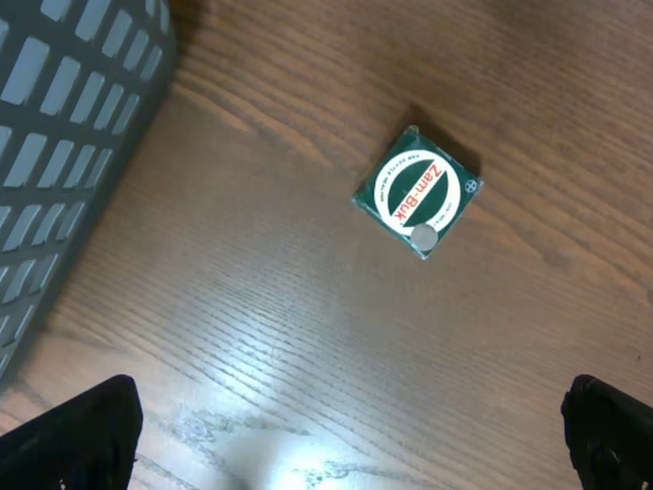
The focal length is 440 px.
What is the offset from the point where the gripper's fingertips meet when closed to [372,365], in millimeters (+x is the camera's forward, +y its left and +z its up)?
(221, -29, -53)

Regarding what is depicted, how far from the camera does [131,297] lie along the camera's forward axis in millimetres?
325

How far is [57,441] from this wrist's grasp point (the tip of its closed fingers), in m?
0.052

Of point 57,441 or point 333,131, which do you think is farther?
point 333,131

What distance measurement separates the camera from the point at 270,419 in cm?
32.3

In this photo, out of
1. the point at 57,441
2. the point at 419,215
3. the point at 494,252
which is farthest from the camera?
the point at 494,252

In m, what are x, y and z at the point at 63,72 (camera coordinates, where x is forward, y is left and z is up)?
(0.193, 0.112, 0.074)

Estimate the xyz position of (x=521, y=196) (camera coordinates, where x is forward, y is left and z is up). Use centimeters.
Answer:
(30.2, -13.7, 3.4)

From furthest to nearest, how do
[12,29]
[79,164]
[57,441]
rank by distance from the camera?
[79,164], [12,29], [57,441]

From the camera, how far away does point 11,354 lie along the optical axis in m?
0.303

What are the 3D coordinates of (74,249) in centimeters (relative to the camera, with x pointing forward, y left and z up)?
(30.8, 17.2, -0.3)

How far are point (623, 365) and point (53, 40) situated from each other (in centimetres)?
38.3

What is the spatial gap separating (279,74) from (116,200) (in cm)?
14.7

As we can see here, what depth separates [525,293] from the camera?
30.6 centimetres

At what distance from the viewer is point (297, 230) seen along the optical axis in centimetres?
31.4

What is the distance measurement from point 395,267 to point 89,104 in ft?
0.678

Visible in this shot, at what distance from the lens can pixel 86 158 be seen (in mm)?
249

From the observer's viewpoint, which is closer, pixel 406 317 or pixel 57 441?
pixel 57 441

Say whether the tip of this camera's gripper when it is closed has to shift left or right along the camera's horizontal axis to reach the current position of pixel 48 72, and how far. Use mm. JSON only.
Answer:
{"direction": "left", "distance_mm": 117}

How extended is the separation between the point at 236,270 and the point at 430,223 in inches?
5.50

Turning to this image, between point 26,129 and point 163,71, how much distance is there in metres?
0.116

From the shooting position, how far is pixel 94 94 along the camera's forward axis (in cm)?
22.4

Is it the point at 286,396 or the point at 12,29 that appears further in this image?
the point at 286,396

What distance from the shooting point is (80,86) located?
209mm

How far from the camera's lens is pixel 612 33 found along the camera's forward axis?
292 millimetres

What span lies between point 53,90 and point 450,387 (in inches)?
11.50

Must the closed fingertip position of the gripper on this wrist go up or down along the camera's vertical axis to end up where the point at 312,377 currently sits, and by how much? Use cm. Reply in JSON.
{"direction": "down", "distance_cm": 6.2}
